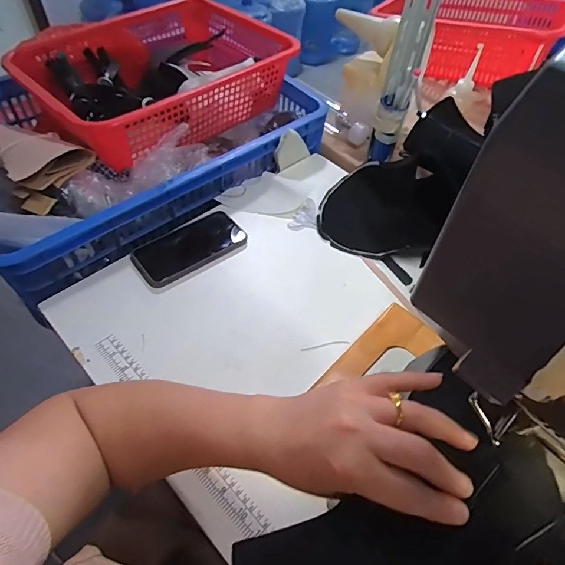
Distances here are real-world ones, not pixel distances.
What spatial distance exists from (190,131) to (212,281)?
10.76 inches

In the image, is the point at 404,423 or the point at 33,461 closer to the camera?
the point at 404,423

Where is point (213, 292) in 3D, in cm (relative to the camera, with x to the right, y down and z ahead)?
(-9.2, 1.3, 54.4)

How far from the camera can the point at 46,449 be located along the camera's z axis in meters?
0.297

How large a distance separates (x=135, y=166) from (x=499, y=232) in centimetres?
59.6

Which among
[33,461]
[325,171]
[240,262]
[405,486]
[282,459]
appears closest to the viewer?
[405,486]

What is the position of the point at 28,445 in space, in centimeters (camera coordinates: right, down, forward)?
(-18.3, 11.8, 29.1)

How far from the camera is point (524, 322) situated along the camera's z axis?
0.440 feet

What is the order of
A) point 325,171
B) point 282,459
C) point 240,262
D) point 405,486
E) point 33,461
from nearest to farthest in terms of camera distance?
1. point 405,486
2. point 282,459
3. point 33,461
4. point 240,262
5. point 325,171

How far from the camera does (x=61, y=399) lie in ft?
1.099

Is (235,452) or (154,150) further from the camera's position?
(154,150)

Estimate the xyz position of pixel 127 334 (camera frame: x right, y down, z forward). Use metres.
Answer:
(-0.190, 0.064, 0.494)

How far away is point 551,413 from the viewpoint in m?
0.198

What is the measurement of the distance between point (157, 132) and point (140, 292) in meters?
0.254

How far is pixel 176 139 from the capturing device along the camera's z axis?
637mm

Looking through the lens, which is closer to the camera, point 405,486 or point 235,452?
point 405,486

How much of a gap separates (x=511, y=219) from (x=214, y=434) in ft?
0.804

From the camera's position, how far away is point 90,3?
1851mm

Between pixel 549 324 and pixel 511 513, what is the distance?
176mm

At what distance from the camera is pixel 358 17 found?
0.774m

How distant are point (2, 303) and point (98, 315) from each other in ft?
3.558

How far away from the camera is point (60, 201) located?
21.33 inches

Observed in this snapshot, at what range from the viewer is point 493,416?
0.251m
